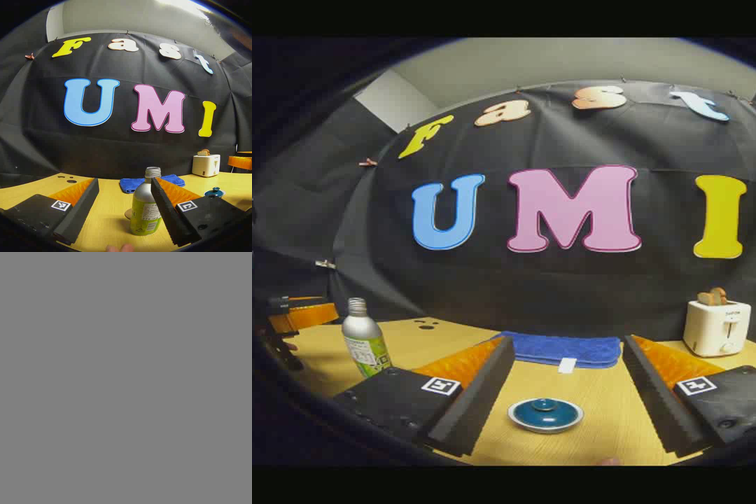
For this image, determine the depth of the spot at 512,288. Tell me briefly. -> Close to 24.4 inches.
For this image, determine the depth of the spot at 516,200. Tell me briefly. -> Close to 23.7 inches.
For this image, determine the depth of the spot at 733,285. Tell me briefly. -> Close to 11.4 inches.
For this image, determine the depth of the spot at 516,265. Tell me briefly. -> Close to 24.0 inches.
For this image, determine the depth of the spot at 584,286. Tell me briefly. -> Close to 20.4 inches.
